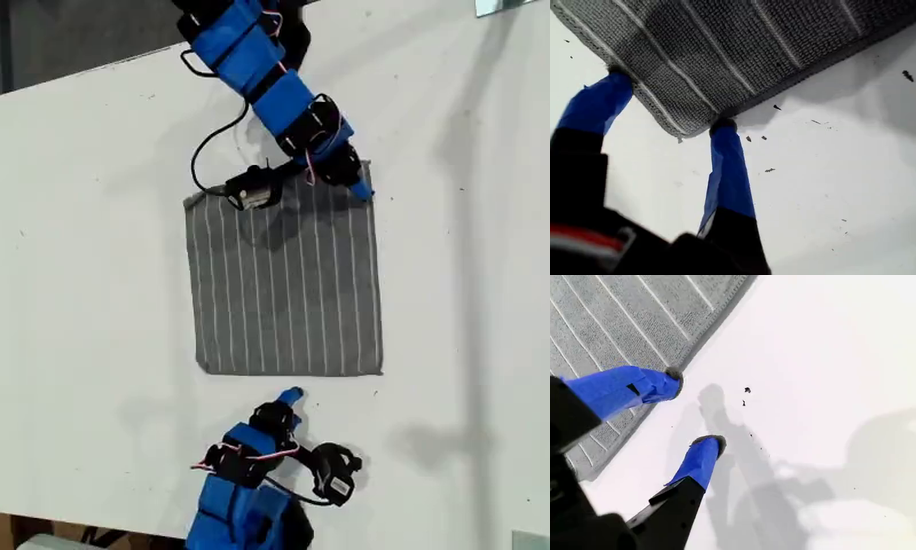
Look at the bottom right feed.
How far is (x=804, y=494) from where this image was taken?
0.486ft

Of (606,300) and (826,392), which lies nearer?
(826,392)

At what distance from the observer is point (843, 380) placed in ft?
0.445

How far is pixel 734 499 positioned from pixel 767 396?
7.0cm

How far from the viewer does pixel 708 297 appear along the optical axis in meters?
0.164

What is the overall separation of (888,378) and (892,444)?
3.3 cm

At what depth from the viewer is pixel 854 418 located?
13.5 cm

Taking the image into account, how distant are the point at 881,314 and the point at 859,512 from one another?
0.331 ft

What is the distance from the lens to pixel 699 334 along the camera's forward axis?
0.553 feet

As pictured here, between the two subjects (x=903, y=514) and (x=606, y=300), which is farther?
(x=606, y=300)

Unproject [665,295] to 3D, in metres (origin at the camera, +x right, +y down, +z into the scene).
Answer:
(-0.048, -0.080, 0.178)

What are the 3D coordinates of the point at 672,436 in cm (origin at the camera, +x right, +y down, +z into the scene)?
(-4.5, 1.8, 18.5)

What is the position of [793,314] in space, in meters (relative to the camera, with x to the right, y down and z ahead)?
(0.032, -0.053, 0.142)

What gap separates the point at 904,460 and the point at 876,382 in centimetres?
4.0

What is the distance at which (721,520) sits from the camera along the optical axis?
0.565 feet

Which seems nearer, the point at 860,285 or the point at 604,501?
the point at 860,285

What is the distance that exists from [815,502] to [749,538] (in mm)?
49

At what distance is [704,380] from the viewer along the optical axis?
0.170 meters

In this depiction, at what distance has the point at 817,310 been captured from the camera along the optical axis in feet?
0.453

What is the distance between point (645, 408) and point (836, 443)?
13.5 cm

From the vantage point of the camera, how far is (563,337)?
22.8cm
